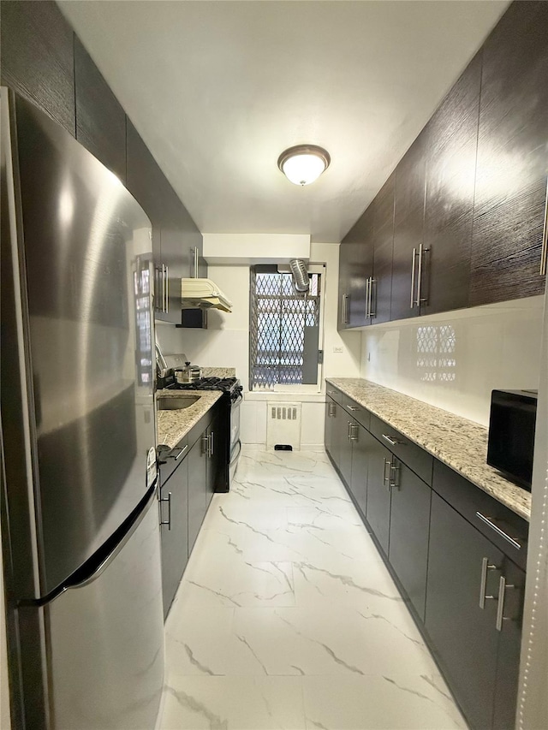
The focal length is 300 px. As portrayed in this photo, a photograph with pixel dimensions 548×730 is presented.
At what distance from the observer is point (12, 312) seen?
0.51 meters

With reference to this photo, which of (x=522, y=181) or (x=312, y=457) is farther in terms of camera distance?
(x=312, y=457)

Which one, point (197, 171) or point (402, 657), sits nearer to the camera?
point (402, 657)

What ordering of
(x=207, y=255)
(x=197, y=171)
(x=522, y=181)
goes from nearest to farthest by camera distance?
(x=522, y=181) → (x=197, y=171) → (x=207, y=255)

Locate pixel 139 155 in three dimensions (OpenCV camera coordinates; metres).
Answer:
(-0.74, -1.16, 1.64)

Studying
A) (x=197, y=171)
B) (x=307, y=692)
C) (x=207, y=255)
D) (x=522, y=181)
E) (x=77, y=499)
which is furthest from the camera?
(x=207, y=255)

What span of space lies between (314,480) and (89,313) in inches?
104

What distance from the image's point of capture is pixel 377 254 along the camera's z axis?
2287 millimetres

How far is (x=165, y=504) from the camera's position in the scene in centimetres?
125

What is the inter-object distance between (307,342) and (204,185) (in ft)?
6.77

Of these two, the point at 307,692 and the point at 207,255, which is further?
the point at 207,255

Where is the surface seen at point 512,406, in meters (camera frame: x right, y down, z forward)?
(0.75, 0.13, 0.93)

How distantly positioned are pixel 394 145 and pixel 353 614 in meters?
2.49

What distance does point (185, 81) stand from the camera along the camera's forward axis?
4.23 ft

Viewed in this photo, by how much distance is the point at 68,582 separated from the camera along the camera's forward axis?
0.62m

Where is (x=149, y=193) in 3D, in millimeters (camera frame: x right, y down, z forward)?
(-738, -1015, 1767)

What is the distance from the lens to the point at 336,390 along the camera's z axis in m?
3.07

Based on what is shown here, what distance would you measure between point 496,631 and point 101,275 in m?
1.40

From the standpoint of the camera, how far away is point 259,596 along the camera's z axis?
59.8 inches

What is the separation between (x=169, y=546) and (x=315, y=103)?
2.14m

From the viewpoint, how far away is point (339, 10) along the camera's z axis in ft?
3.31

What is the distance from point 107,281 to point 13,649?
29.2 inches

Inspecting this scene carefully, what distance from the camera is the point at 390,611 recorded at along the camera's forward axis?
145 centimetres
